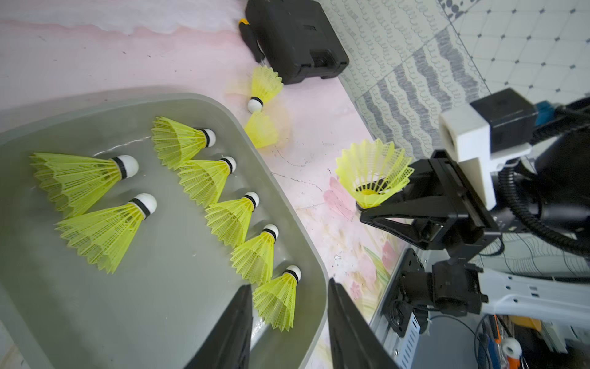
Left or right of the gripper: the shuttlecock at (76,180)?
Answer: left
Would the gripper still be short of the shuttlecock at (76,180) after advancing 26 cm in the direction it points?
Answer: no
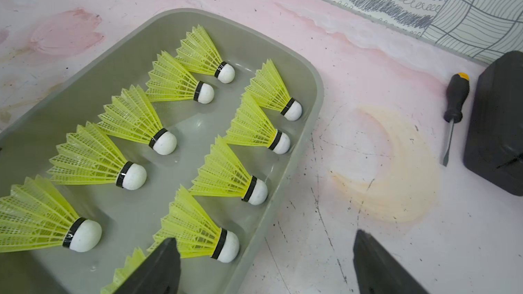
Left or right of the gripper: the curved yellowish stain at (398,196)?
Answer: right
Would the gripper still be short of the curved yellowish stain at (398,196) after advancing 7 cm in the direction it points?
Answer: yes
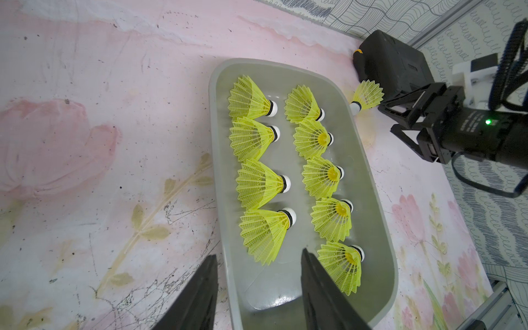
Left or right of the gripper: the corner shuttlecock at (312,138)?
Answer: right
Would the gripper still be short of the corner shuttlecock at (312,138) after advancing 10 cm in the direction it points?
Answer: yes
